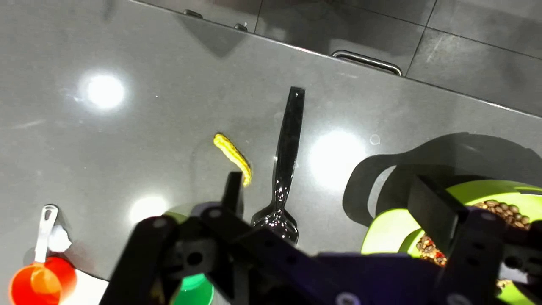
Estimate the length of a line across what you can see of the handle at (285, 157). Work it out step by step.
Actual span ≈ 15.0 cm
Edge pixels: (276, 210), (298, 87)
Span in pixels = √((298 − 276)² + (210 − 87)²) = 125 px
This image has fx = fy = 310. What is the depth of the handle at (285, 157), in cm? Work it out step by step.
Distance = focal length × actual span / span in pixels = 310 × 15.0 / 125 = 37.2 cm
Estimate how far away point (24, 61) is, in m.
0.358
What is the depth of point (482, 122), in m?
0.337
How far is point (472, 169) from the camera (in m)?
0.352
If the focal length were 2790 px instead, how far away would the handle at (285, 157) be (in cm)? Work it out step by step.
Distance = focal length × actual span / span in pixels = 2790 × 15.0 / 125 = 334.8 cm
